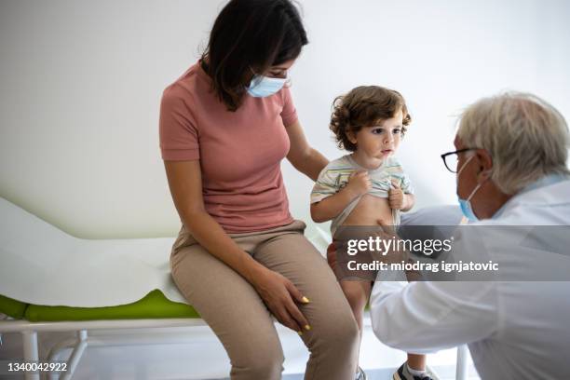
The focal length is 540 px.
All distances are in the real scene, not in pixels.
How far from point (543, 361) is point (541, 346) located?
34 millimetres

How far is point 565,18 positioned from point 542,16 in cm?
12

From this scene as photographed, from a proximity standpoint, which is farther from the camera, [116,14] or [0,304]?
[116,14]

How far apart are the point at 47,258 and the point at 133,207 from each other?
49cm

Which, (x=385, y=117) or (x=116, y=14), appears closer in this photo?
(x=385, y=117)

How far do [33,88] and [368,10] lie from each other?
1442mm

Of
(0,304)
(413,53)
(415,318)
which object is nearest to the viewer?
(415,318)

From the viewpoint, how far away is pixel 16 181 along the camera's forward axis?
2.26m

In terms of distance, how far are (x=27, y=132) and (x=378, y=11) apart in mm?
1580

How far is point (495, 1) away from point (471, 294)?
1899 millimetres

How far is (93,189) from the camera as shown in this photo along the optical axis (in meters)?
2.31

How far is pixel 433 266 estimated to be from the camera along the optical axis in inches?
61.4

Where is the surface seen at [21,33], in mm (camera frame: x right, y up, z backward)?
(-1039, 620, -2117)

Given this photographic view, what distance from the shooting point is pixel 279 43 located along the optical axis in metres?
1.47

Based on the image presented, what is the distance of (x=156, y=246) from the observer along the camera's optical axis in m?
2.18

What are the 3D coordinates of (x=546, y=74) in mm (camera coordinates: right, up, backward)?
(1274, 566, -2615)

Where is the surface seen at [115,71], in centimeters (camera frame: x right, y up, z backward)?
(-69, 49, -219)

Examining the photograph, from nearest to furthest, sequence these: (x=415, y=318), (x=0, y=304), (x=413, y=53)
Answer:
1. (x=415, y=318)
2. (x=0, y=304)
3. (x=413, y=53)

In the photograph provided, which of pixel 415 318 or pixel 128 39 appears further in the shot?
pixel 128 39

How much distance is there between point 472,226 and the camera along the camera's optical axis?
113cm

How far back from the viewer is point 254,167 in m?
1.65

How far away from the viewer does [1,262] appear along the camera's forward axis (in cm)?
178

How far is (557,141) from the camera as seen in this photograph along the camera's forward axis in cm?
111
